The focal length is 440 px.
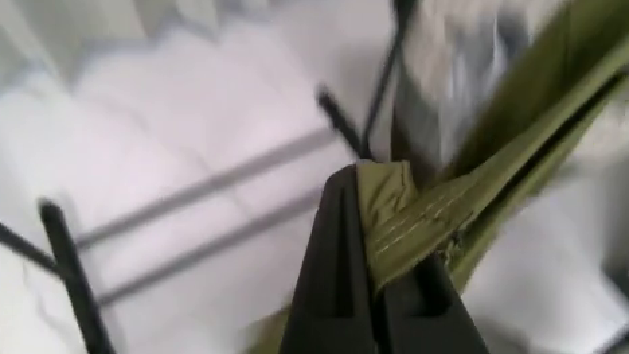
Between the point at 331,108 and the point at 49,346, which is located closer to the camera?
the point at 49,346

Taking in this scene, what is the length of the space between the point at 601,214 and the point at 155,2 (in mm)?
1321

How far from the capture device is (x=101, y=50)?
1.245 meters

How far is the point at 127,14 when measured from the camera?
3.818 feet

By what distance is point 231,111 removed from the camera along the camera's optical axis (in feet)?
3.887

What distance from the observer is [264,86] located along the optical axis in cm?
123.8

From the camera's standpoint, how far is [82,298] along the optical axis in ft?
2.856

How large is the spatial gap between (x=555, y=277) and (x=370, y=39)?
2.814ft

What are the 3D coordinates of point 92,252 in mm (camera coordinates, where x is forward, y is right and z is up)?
(955, -488, -166)

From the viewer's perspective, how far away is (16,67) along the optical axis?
1.147 meters

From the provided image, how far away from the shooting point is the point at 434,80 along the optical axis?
765mm

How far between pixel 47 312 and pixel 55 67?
2.020 feet

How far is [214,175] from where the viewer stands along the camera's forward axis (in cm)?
107.8

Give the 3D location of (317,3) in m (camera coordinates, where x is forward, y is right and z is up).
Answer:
(1.437, 0.012, 0.565)

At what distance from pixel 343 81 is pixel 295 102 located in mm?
166

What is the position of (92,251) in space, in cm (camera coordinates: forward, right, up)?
(95.6, -48.9, -16.3)

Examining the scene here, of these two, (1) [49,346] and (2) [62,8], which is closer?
(1) [49,346]

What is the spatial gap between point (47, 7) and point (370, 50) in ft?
2.820

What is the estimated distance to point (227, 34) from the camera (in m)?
1.329

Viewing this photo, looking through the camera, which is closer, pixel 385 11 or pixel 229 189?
pixel 229 189

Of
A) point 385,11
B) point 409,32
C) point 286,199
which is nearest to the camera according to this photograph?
point 409,32

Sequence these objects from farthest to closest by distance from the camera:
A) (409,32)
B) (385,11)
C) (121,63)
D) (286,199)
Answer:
1. (385,11)
2. (121,63)
3. (286,199)
4. (409,32)

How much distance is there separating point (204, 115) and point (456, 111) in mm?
716
